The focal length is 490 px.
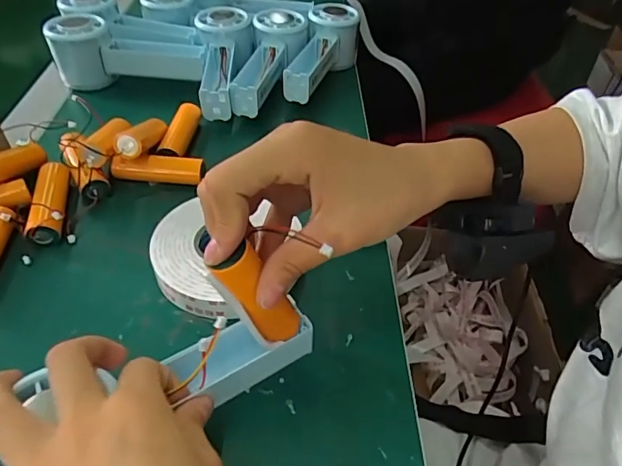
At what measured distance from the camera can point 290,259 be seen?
0.736 feet

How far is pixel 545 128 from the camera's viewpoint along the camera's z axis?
31.9 centimetres

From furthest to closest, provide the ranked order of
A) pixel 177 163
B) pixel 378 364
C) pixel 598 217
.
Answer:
pixel 177 163 > pixel 598 217 > pixel 378 364

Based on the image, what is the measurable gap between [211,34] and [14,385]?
380mm

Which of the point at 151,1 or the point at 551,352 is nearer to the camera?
the point at 151,1

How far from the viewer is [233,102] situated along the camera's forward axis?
17.82 inches

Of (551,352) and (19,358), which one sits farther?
(551,352)

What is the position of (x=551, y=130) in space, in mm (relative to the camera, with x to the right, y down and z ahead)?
(163, -70, 318)

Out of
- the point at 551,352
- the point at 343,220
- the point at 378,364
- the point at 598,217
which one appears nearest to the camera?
the point at 343,220

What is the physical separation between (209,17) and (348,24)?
147 mm

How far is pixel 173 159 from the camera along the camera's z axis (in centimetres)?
39.9

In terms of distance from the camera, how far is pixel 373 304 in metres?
0.325

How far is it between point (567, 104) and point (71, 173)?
1.250ft

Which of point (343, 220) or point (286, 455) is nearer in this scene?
point (343, 220)

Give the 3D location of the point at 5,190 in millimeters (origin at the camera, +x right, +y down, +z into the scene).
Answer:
(-219, -31, 364)

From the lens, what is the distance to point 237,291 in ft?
0.747

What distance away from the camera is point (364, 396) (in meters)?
0.289

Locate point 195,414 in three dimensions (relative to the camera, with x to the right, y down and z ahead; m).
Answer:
(-0.053, 0.084, 0.234)

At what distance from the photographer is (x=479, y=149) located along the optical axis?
271 mm

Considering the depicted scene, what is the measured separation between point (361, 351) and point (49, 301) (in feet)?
0.665

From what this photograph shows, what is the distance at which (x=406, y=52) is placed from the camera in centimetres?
81.8

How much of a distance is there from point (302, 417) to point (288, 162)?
0.151 m

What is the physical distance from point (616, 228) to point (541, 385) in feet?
1.614
